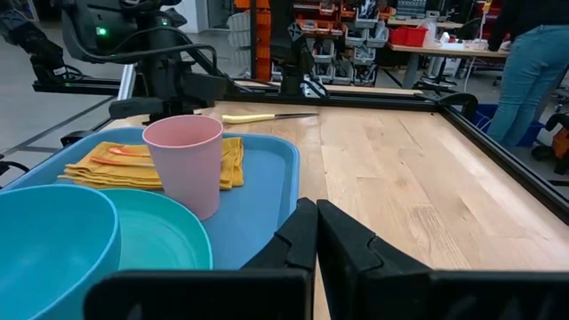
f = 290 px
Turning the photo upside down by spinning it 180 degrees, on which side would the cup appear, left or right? right
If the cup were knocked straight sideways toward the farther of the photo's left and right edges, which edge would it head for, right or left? right
